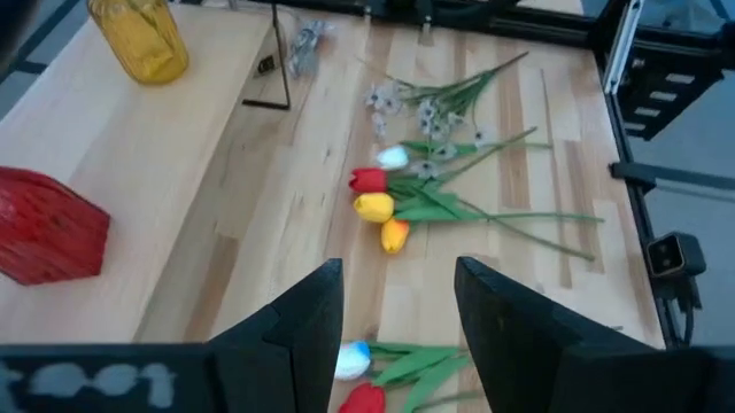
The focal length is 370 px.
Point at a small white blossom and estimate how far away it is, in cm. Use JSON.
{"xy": [425, 168], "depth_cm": 48.8}
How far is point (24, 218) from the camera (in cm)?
22.3
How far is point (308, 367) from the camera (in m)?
0.07
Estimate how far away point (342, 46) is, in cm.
63.8
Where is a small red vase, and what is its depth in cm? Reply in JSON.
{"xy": [54, 225], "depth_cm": 23.7}
